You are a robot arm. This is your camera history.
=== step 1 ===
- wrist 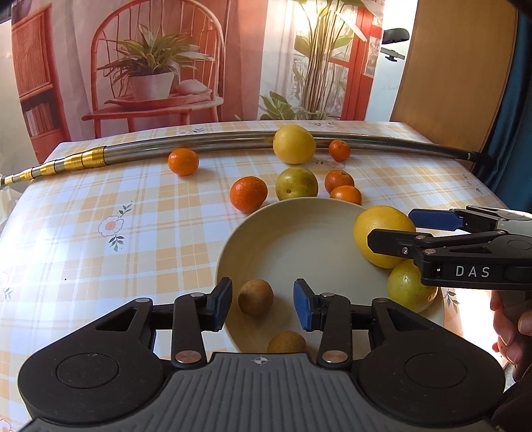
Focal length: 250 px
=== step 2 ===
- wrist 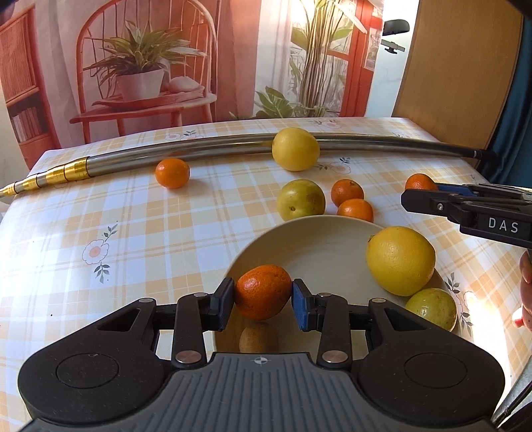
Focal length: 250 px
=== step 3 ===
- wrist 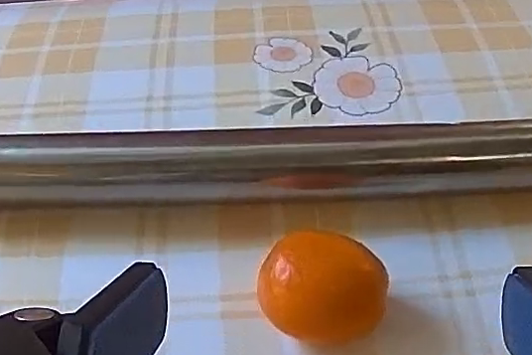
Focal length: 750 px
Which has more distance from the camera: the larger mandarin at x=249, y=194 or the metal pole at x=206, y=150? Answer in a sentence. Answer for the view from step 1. Comparing the metal pole at x=206, y=150 with the larger mandarin at x=249, y=194, the object at greater depth is the metal pole.
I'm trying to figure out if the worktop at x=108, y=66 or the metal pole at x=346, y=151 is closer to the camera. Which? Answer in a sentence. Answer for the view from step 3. The nearer to the camera, of the worktop at x=108, y=66 and the metal pole at x=346, y=151, is the metal pole.
